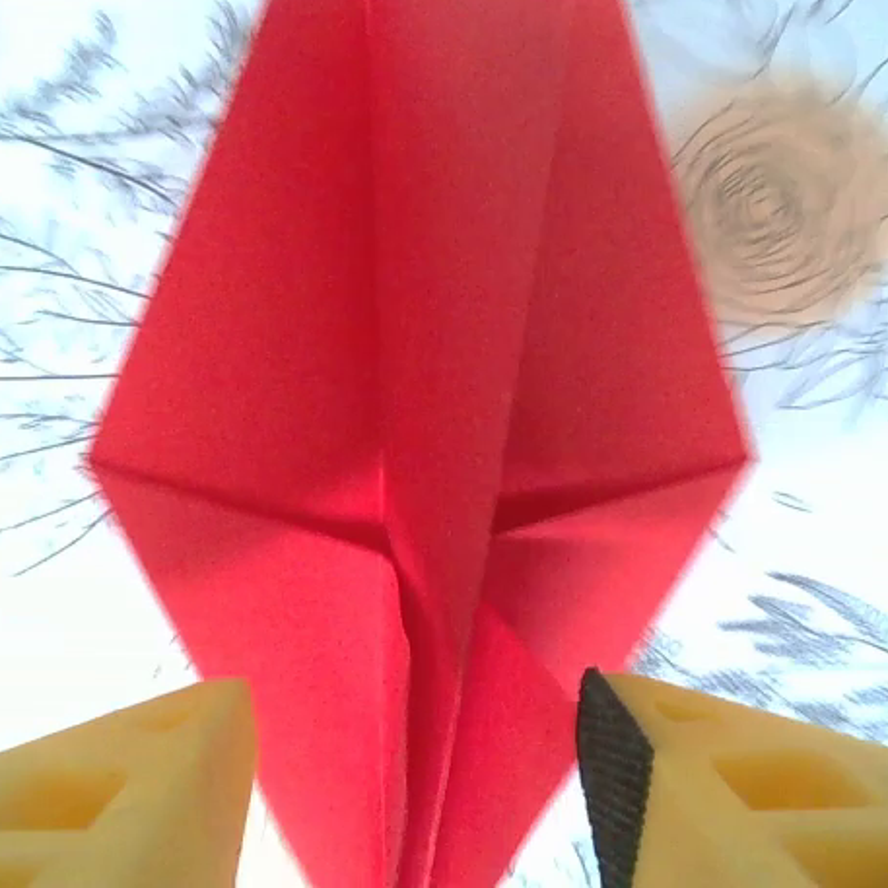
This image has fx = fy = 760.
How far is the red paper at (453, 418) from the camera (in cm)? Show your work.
Real size ≈ 10.1 cm
Edges: (151, 301), (709, 518)
Size in the image = √((709 − 151)² + (518 − 301)²) = 599 px
Depth = focal length × real size / size in the image = 760 × 10.1 / 599 = 12.8 cm
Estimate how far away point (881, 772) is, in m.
0.066
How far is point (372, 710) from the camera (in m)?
0.128
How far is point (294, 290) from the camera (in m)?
0.124
